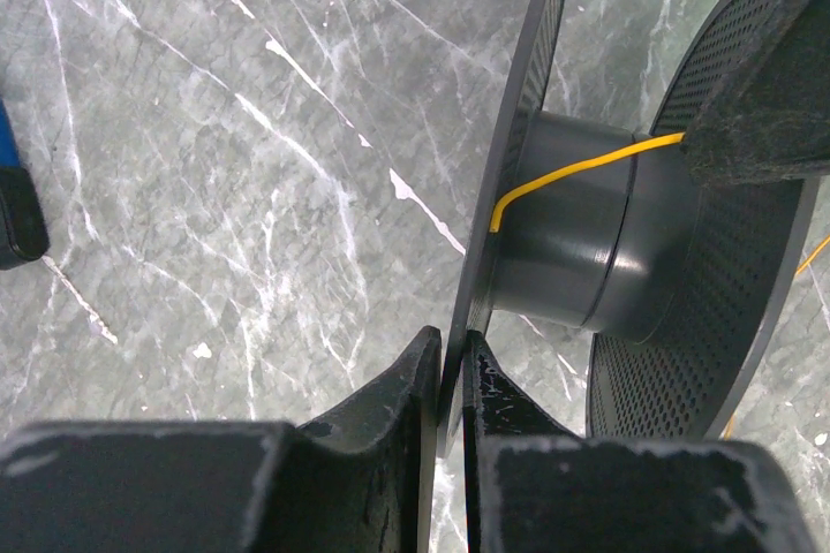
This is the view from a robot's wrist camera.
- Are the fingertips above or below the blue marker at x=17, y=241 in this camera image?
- below
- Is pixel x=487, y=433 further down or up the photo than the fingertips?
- down
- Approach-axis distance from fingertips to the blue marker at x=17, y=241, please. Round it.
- 5 in
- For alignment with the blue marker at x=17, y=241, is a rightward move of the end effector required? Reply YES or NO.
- NO
